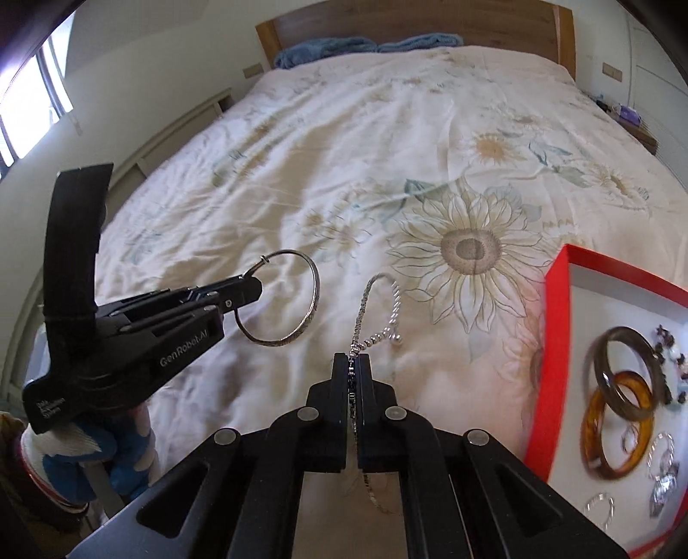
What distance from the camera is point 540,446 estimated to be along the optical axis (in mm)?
93

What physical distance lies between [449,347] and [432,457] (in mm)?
109

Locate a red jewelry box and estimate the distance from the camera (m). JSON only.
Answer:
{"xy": [557, 344], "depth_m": 0.113}

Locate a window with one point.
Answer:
(26, 107)

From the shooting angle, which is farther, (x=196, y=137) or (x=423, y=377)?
(x=196, y=137)

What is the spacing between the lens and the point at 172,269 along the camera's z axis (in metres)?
0.250

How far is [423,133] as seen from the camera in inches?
12.85

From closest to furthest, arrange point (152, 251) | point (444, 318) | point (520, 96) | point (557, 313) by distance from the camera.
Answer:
1. point (557, 313)
2. point (444, 318)
3. point (152, 251)
4. point (520, 96)

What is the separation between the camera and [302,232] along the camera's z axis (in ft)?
0.848

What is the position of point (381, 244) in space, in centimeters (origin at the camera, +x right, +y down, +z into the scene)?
(2.5, -4.0, 21.2)

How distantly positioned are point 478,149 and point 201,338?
1.162ft

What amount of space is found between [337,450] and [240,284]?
13.8cm

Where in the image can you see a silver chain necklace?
[395,296]

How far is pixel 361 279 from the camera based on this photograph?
0.203m

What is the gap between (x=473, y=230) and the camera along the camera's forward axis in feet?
0.667

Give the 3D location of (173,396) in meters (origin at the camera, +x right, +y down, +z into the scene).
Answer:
(-0.160, 0.093, 0.188)

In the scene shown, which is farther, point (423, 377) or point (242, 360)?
point (242, 360)

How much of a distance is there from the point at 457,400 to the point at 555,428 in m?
0.066

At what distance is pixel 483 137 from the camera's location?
0.294 metres

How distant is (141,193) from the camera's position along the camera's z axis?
2.001 feet
